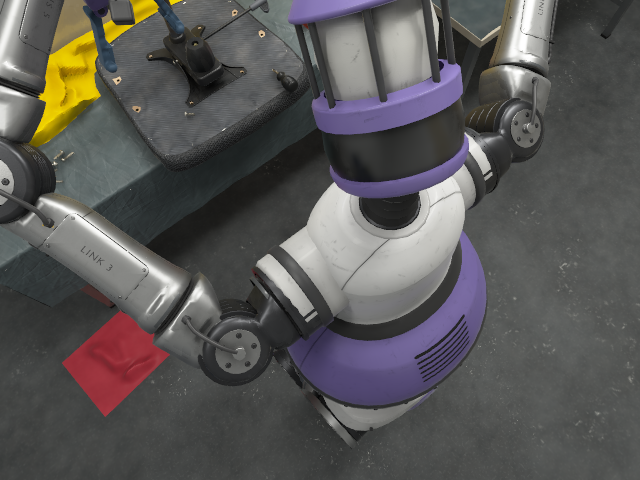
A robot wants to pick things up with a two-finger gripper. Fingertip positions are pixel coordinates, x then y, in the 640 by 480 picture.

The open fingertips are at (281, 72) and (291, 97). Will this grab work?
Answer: Yes

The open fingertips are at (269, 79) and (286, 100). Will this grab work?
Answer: No

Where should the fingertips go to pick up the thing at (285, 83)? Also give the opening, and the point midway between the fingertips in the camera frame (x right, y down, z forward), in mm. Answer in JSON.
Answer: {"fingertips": [[276, 87], [300, 83]], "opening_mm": 60, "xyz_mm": [-77, -382, 1135]}

